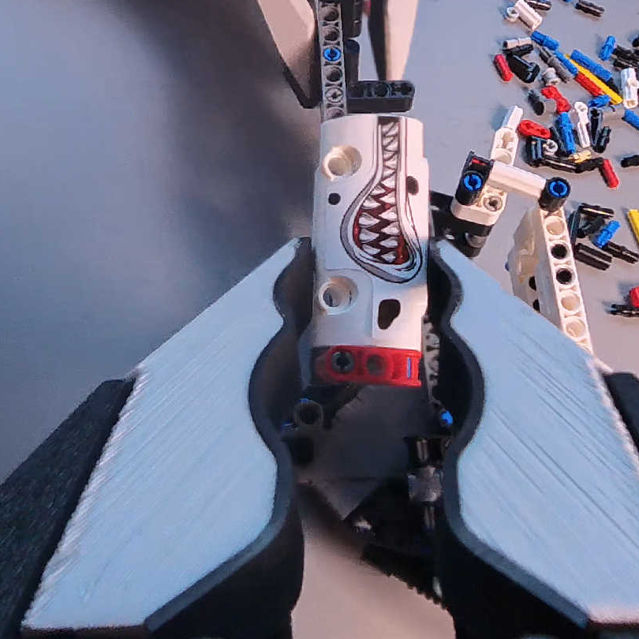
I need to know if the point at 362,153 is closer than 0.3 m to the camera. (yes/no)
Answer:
yes
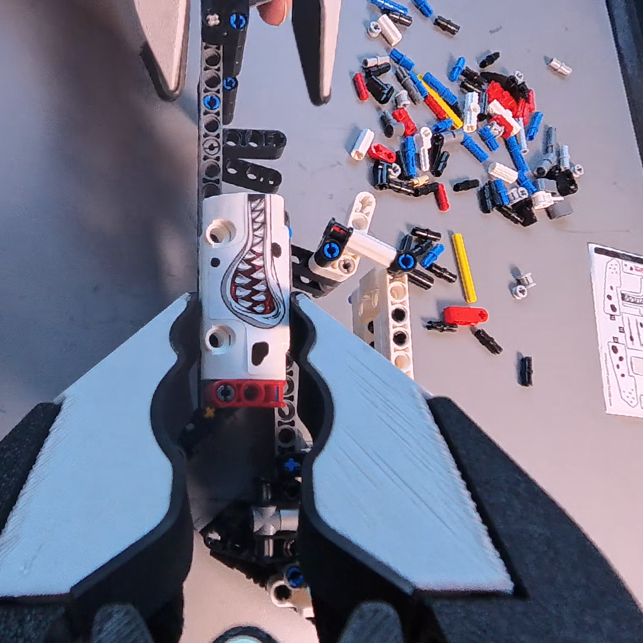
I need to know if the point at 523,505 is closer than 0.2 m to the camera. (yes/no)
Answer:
yes
